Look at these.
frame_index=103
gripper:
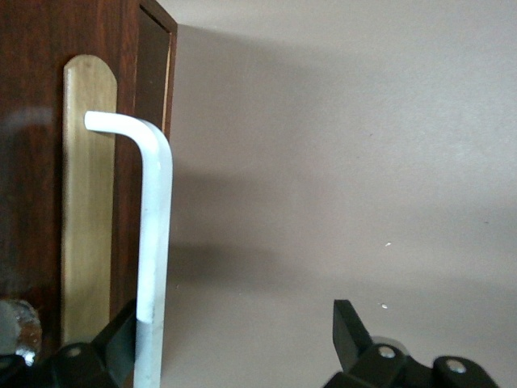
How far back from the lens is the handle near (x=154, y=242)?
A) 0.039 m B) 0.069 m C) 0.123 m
C) 0.123 m
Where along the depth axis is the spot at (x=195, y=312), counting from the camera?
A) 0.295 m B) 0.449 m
A) 0.295 m
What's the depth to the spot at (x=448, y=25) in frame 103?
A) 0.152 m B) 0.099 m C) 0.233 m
C) 0.233 m
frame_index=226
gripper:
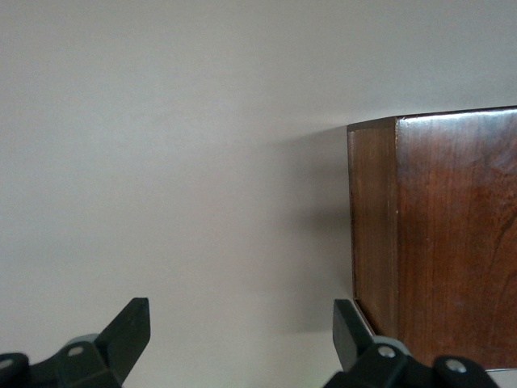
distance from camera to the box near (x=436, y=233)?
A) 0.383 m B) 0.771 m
A) 0.383 m
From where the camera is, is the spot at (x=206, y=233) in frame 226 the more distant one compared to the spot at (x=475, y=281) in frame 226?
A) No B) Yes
B) Yes
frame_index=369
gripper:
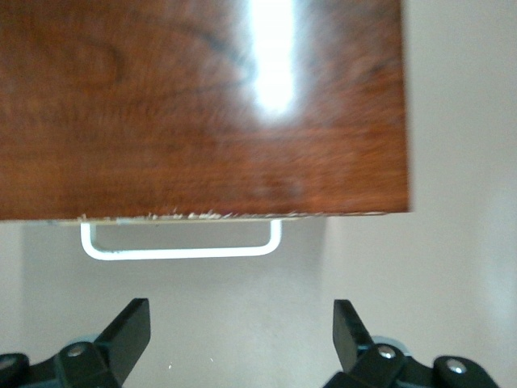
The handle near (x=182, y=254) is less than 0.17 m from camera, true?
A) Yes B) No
B) No
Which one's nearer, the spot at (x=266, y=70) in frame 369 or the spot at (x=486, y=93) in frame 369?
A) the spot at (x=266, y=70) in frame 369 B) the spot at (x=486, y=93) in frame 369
A) the spot at (x=266, y=70) in frame 369
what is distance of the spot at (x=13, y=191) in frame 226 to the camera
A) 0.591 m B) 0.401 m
A) 0.591 m
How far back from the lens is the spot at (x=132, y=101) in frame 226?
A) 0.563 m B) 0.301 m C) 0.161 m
A) 0.563 m
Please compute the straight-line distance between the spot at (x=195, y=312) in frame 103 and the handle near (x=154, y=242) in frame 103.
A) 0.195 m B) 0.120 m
A) 0.195 m
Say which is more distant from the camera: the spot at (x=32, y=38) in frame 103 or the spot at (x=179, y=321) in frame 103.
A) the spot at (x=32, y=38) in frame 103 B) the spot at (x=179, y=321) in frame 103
B) the spot at (x=179, y=321) in frame 103
